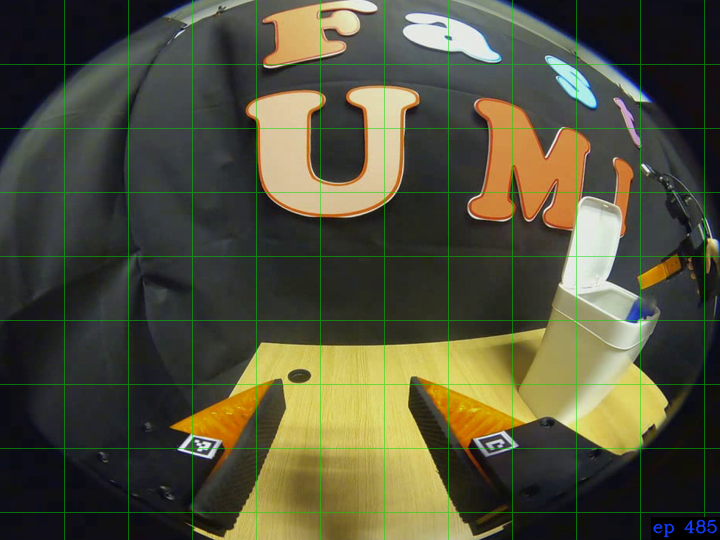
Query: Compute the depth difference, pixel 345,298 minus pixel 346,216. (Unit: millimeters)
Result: 76
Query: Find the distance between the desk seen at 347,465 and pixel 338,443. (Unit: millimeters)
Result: 56
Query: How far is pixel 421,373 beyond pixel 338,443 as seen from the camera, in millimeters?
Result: 196
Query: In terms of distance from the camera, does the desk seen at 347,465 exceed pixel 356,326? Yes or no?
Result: no
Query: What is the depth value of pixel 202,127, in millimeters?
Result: 341
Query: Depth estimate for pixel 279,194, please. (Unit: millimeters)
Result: 429
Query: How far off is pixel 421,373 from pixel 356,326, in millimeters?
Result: 204
